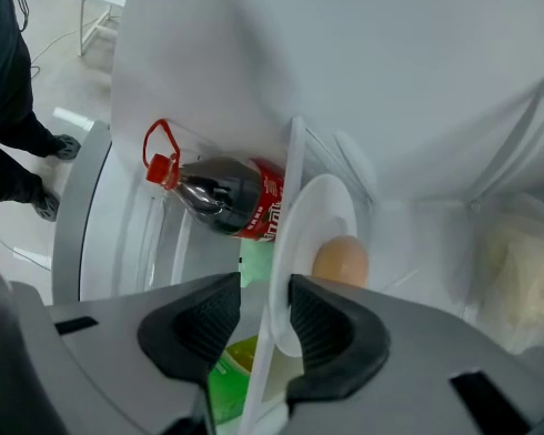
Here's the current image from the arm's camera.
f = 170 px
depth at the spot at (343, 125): 11.8 centimeters
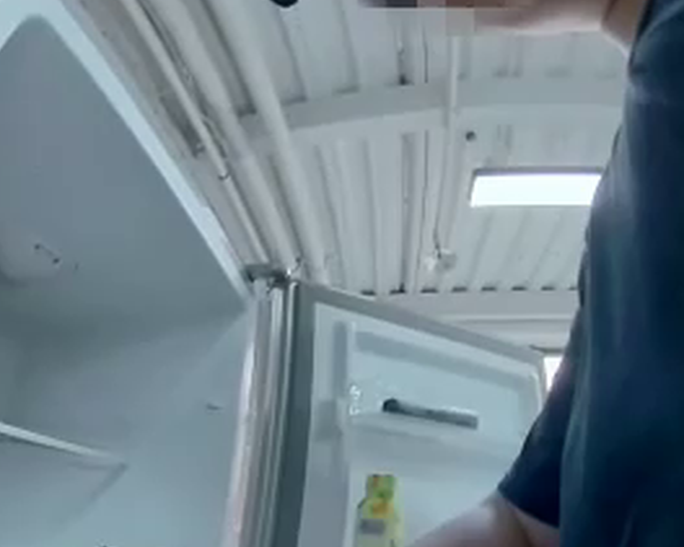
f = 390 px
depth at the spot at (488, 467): 54.0 centimeters
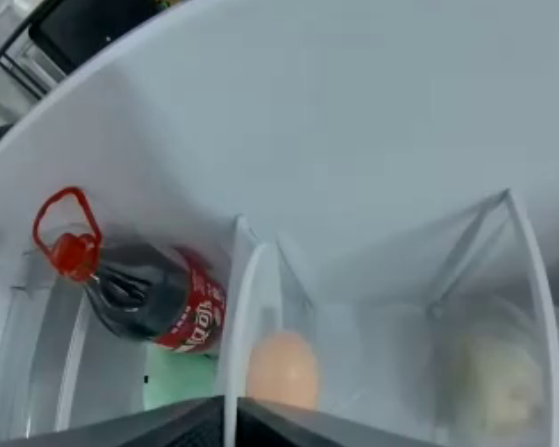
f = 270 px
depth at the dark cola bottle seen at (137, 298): 19.8 centimeters
